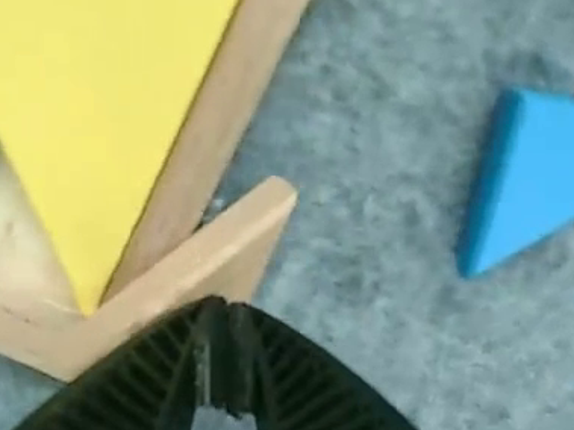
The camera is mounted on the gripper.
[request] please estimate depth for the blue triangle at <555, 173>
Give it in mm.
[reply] About 115 millimetres.
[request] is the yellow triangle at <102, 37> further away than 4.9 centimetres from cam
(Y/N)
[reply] Y.
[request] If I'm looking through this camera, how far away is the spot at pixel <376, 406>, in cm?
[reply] About 9.7 centimetres.
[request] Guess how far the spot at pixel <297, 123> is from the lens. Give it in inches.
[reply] About 4.8 inches.
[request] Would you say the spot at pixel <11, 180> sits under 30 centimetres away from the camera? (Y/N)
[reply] Y.
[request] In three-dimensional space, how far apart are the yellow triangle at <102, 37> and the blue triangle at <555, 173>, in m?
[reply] About 0.077 metres.
